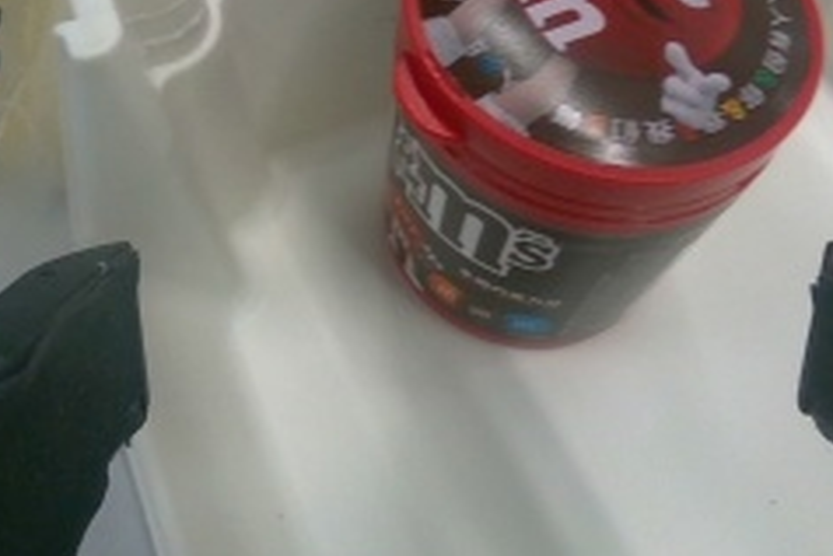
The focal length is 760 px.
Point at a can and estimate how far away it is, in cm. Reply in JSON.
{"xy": [607, 50], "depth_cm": 10.6}
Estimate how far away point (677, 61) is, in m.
0.106
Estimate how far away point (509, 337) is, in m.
0.159
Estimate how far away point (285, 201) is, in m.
0.176
